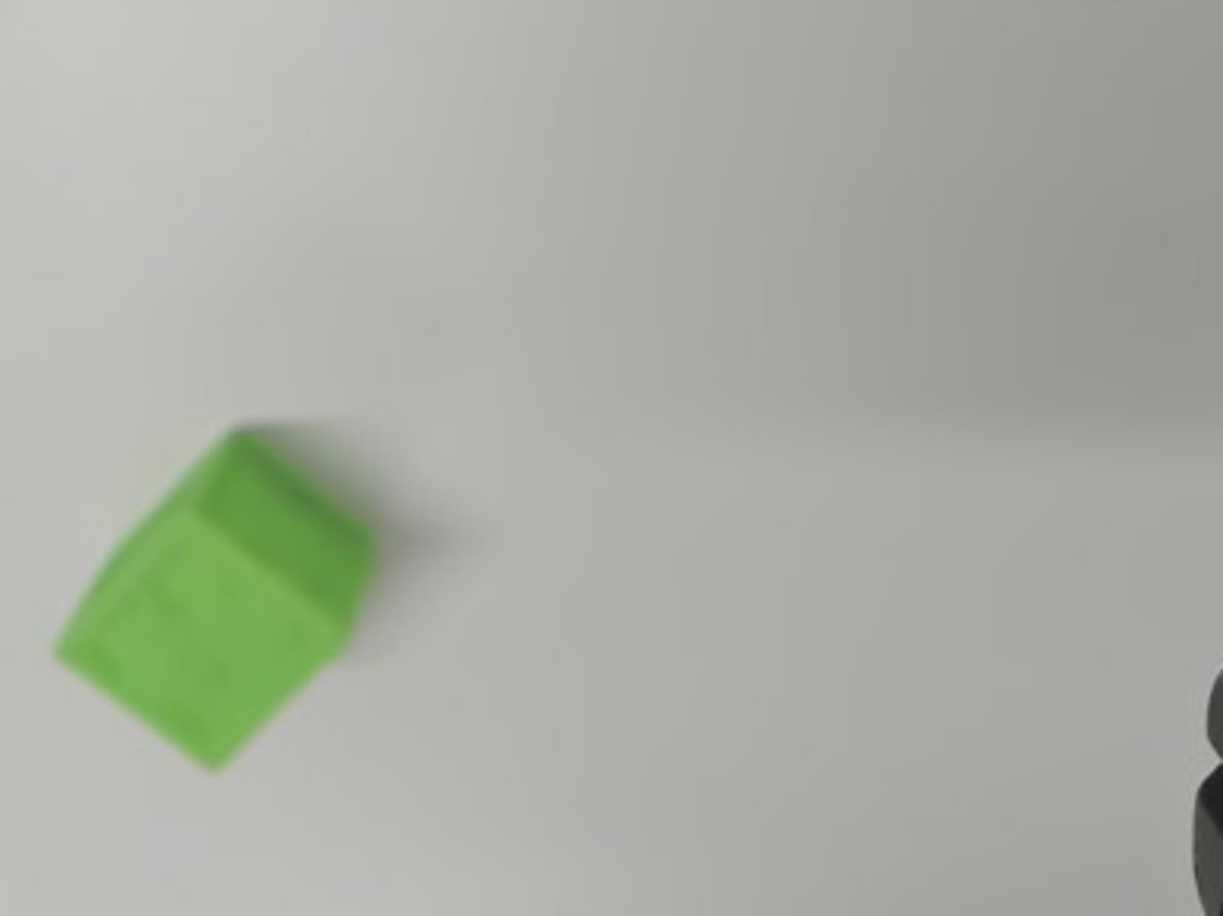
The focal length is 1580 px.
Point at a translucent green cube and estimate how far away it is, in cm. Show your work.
Location: (226, 598)
Edge pixels: (130, 708), (323, 494)
Size in pixels = √((323 − 130)² + (708 − 494)²) = 288 px
Real size ≈ 7.5 cm
Distance = focal length × real size / size in pixels = 1580 × 7.5 / 288 = 41.1 cm
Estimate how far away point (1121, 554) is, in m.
0.456
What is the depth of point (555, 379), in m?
0.437
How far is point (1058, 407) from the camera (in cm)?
44.2
